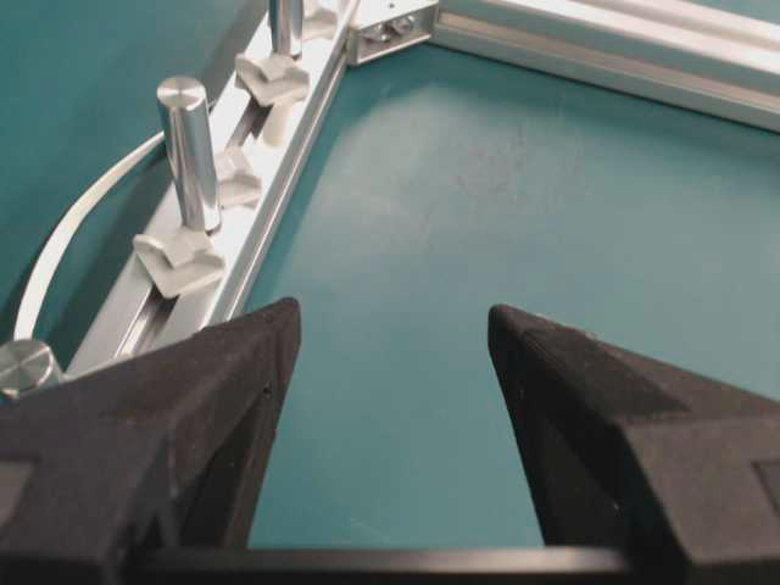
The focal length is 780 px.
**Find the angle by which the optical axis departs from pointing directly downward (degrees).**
~34°

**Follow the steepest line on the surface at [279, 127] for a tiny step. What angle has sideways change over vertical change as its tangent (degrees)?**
~84°

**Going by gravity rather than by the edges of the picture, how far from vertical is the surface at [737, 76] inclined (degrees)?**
~17°

